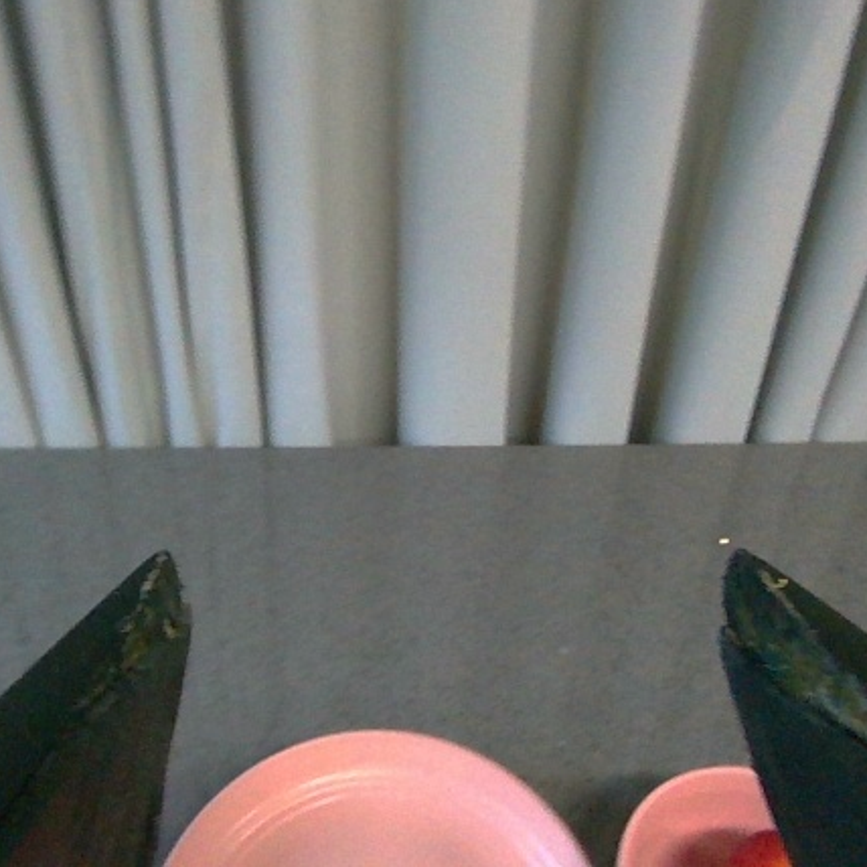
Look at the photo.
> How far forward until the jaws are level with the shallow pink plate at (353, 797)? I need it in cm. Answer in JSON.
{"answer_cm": 16.8}
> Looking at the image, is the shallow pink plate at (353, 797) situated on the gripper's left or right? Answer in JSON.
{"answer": "left"}
